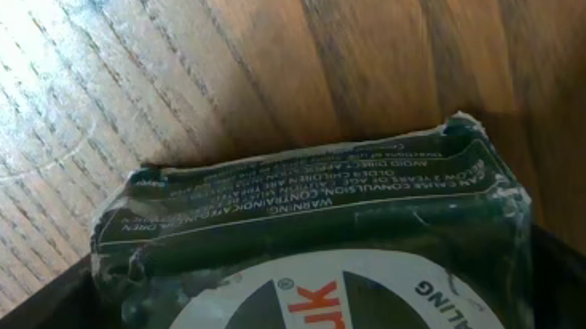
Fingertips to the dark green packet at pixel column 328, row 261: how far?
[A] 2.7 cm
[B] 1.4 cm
[A] 2.7 cm
